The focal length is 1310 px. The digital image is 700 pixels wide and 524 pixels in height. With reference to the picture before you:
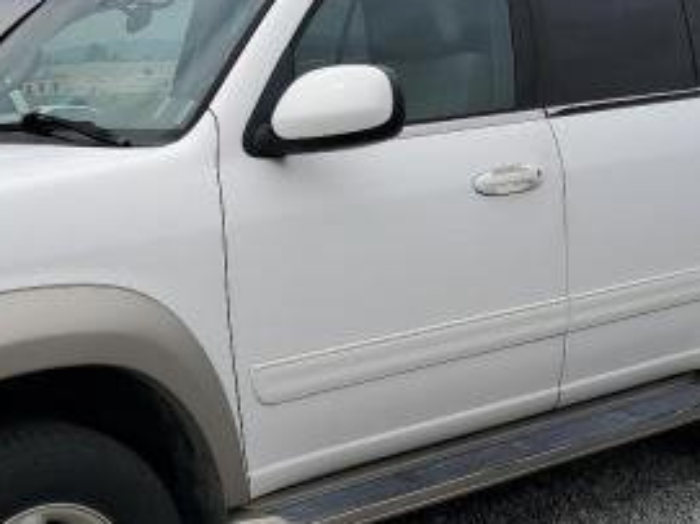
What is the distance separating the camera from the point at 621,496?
4537 mm

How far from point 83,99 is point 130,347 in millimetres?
876

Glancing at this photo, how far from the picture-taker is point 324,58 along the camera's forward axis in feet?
10.8

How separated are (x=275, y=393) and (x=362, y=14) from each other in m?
1.03

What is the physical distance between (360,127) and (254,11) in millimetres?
480

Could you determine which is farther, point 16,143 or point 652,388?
point 652,388

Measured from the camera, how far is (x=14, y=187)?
268 centimetres

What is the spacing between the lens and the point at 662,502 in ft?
14.7

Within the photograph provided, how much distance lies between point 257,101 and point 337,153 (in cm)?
24

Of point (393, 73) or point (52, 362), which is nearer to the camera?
point (52, 362)

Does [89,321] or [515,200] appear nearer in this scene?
[89,321]

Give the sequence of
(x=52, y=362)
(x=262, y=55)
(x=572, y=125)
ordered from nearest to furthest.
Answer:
(x=52, y=362) → (x=262, y=55) → (x=572, y=125)

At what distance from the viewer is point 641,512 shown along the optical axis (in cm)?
439

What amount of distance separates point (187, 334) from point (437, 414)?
0.85 metres

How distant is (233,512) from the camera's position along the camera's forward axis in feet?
9.96

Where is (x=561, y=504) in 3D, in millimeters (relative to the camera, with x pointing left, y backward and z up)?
(-694, -4445, -806)

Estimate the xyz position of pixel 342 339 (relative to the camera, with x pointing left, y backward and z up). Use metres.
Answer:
(0.02, -3.16, -0.19)

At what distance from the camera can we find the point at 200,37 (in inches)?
129

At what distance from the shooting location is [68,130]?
10.4 feet

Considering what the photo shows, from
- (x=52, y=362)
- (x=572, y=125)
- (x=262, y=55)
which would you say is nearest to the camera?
(x=52, y=362)

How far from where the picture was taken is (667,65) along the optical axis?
416 centimetres

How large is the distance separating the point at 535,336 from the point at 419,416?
0.45 metres

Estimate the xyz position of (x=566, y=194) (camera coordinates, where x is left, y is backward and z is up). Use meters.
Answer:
(-0.58, -3.68, 0.18)
